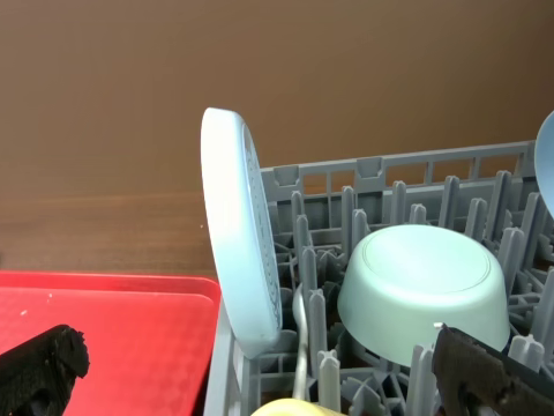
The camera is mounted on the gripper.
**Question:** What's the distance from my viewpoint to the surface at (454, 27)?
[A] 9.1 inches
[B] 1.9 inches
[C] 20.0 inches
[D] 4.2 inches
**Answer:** [C] 20.0 inches

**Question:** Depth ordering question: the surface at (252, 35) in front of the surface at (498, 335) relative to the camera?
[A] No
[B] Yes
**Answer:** [A] No

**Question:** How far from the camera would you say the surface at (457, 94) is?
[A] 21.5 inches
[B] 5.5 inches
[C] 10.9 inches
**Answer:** [A] 21.5 inches

